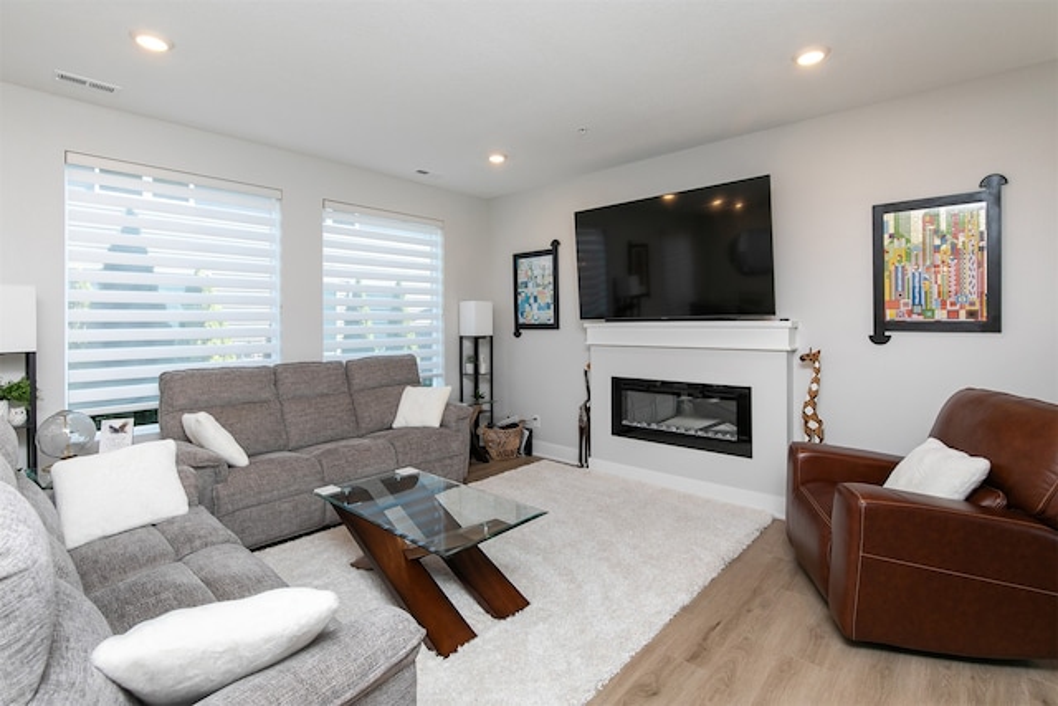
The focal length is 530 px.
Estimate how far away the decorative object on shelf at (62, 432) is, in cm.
279.9
